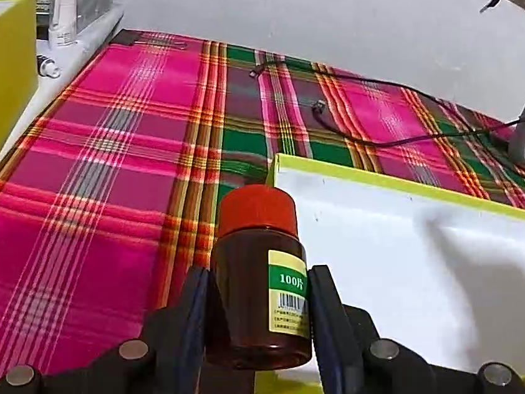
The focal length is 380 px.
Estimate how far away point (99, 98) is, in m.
0.319
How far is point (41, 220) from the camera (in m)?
0.202
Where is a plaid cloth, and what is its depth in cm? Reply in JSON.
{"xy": [87, 232], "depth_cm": 20.6}
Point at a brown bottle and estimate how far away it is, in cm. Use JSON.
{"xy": [257, 330], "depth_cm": 9.4}
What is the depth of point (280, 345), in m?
0.092
